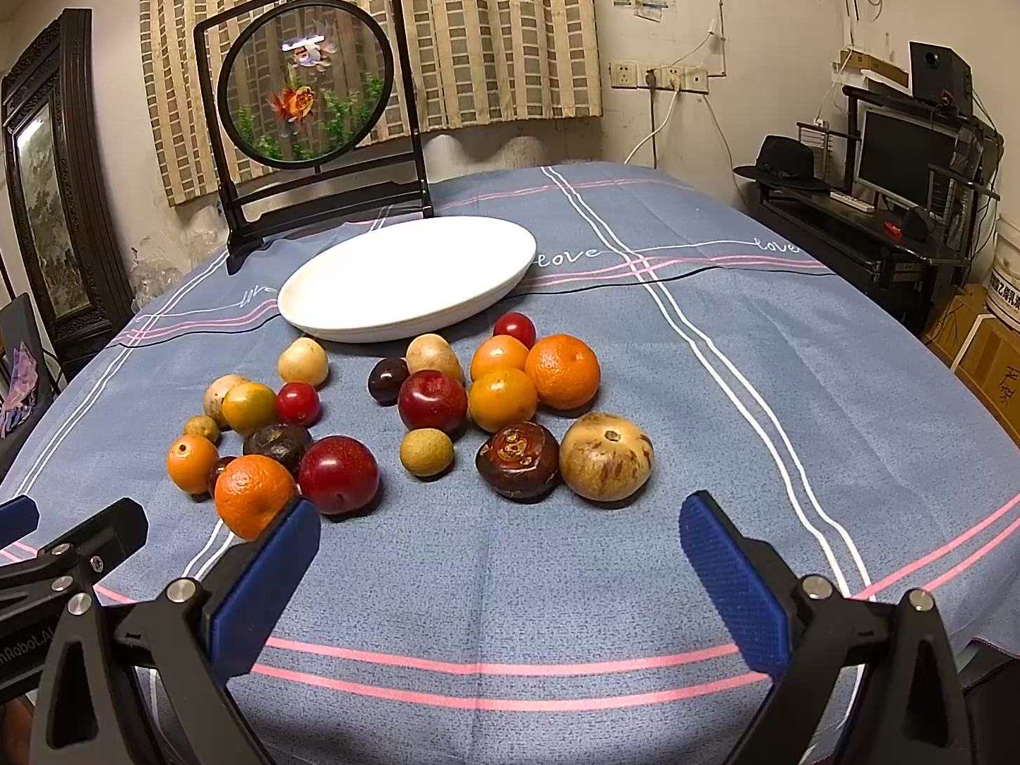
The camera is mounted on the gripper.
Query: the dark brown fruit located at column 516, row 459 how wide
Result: 1.5 in
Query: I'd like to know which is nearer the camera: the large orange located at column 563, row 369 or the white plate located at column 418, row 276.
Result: the large orange
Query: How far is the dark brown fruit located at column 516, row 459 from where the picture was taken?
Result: 8.0 in
